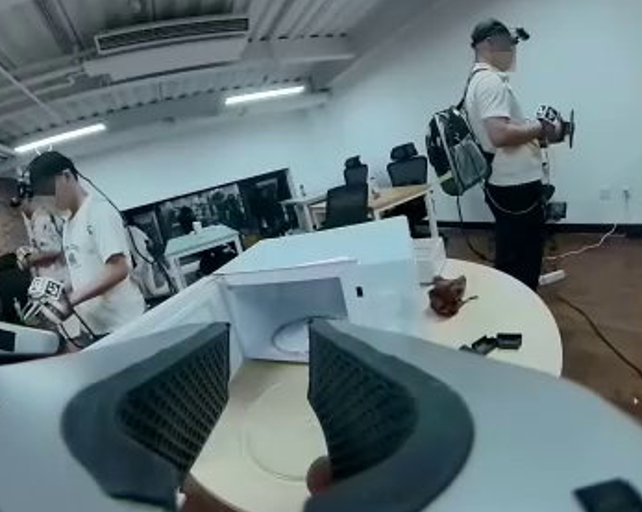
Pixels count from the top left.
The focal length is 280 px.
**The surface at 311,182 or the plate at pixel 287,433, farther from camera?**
surface at 311,182

